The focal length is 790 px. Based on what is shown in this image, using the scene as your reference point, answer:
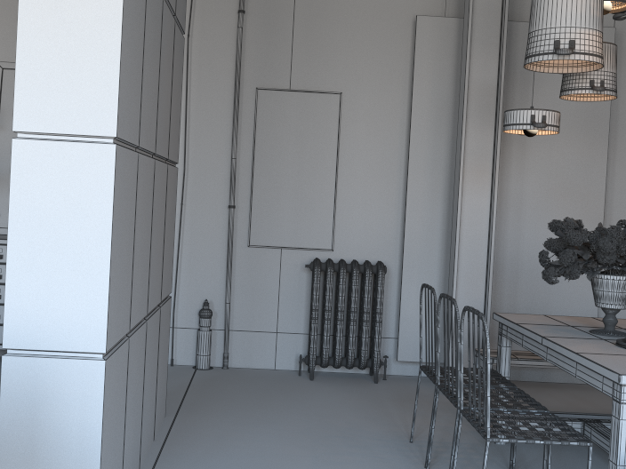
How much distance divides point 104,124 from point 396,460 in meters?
2.58

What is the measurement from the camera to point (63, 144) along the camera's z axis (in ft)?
9.64

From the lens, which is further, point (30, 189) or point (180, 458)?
point (180, 458)

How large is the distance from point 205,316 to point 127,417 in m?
2.92

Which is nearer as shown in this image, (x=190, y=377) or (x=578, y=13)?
(x=578, y=13)

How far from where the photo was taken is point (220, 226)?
21.6 feet

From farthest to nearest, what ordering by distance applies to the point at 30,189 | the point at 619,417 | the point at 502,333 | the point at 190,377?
the point at 190,377 → the point at 502,333 → the point at 619,417 → the point at 30,189

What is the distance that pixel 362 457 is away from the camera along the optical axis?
4.46m

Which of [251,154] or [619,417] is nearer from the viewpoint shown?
[619,417]

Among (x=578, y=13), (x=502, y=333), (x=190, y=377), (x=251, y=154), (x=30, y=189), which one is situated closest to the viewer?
(x=30, y=189)

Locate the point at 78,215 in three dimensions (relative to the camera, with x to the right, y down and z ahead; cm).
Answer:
(-88, -7, 295)

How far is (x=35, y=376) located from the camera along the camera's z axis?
9.73ft

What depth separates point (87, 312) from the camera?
9.74ft

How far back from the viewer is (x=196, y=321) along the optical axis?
6607 millimetres

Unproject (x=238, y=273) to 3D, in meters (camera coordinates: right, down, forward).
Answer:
(-0.62, 0.32, 6.61)

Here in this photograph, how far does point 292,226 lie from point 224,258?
0.63 meters

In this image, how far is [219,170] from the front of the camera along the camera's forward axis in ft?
21.5

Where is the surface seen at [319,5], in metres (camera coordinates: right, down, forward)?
(0.06, -1.91, 6.56)

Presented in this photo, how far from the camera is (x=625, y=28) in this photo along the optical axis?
6.71m

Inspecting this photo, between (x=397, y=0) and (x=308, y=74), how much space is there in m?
0.98

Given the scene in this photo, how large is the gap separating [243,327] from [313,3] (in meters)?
2.77

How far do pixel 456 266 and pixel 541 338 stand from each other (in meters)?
1.94

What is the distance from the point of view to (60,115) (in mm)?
2932
